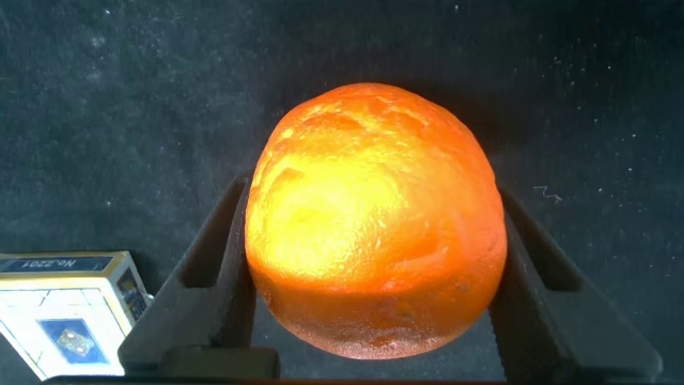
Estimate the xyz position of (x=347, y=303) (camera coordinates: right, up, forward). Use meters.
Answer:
(0.002, -0.024, 0.078)

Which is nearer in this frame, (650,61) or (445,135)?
(445,135)

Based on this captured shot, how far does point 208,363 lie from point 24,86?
123mm

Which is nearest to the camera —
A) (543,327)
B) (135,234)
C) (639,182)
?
(543,327)

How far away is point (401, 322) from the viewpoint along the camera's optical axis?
81mm

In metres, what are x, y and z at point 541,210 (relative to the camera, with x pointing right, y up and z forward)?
(0.080, -0.006, 0.138)

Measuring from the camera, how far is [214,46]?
0.110 metres

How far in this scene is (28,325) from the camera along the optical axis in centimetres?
15.9

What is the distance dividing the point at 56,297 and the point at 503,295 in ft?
0.584

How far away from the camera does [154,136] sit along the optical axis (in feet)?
0.418

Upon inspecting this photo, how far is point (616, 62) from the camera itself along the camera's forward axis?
110mm

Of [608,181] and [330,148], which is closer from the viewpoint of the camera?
[330,148]

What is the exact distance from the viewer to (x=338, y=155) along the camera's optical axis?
81 millimetres

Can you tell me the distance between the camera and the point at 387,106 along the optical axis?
8.9 cm

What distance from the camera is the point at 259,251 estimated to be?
83mm

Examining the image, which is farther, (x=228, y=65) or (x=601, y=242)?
(x=601, y=242)

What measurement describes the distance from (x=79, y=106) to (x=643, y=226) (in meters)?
0.220

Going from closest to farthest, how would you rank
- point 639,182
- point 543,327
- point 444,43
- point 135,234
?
point 543,327 < point 444,43 < point 639,182 < point 135,234

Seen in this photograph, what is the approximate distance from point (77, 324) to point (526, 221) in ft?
0.624

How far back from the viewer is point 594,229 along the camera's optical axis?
14.0 cm

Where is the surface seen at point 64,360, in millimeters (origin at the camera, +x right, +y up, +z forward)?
(-138, -82, 172)

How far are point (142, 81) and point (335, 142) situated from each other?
0.078 metres
